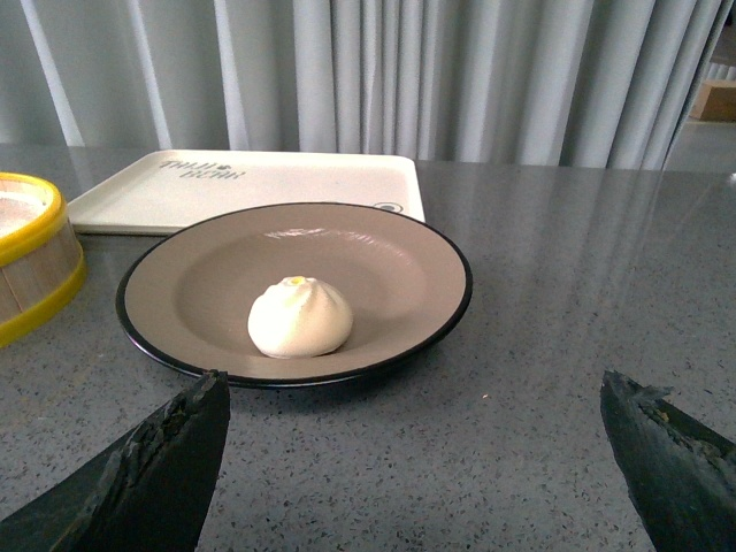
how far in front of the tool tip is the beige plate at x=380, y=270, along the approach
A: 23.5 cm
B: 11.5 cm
A
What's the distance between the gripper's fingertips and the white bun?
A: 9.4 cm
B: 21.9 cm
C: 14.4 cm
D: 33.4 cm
C
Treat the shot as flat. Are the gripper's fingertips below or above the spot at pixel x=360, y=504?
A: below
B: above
B
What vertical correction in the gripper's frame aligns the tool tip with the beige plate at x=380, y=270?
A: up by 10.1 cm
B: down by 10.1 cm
B
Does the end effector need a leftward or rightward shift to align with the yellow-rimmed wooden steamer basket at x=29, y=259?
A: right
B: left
B
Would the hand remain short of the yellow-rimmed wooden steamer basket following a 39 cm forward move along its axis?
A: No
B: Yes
A
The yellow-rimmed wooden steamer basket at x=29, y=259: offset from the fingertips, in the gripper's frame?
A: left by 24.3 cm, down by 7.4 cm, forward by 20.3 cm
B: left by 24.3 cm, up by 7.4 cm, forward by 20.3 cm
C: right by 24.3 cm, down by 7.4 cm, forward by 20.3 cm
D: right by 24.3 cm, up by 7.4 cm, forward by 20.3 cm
A
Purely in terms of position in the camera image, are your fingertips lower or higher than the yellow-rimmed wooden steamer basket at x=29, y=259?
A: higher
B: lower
B
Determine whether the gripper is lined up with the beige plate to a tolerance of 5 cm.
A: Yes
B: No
B
